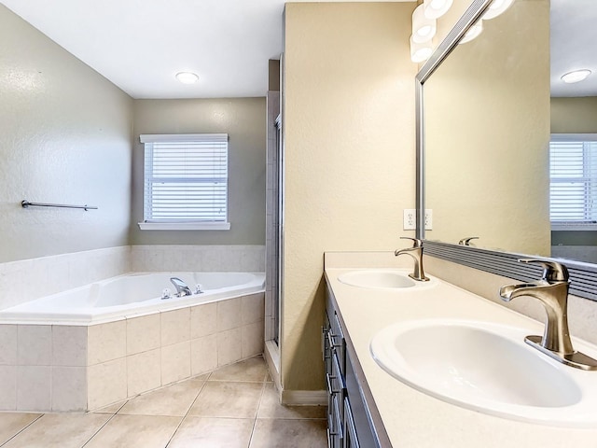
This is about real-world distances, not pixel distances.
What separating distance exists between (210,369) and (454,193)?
2.03 meters

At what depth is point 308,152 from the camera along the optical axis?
172 cm

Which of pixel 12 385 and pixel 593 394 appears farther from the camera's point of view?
pixel 12 385

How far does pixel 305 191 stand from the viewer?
1723 mm

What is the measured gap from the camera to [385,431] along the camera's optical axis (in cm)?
42

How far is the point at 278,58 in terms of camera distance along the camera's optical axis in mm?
2449

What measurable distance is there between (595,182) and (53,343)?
98.6 inches

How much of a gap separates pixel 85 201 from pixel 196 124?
4.28 ft

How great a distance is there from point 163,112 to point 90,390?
2.61 metres

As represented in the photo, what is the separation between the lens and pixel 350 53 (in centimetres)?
173

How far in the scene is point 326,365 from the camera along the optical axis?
137 cm

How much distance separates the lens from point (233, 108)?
3152 mm

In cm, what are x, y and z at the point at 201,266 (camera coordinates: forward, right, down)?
(313, -104, 45)

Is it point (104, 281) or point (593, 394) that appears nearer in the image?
point (593, 394)

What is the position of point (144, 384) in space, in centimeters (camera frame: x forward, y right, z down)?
(192, -101, 104)

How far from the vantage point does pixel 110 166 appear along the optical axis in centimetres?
280

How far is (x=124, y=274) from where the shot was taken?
2971mm

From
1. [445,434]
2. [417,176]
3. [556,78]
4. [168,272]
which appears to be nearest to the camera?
[445,434]

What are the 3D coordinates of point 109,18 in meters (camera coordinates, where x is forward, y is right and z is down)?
(1.92, -1.24, -1.35)

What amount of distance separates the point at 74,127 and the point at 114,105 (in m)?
0.62

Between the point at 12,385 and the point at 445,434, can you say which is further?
the point at 12,385

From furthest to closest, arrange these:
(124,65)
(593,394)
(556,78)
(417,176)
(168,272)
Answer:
1. (168,272)
2. (124,65)
3. (417,176)
4. (556,78)
5. (593,394)

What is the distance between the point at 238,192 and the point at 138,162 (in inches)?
44.4
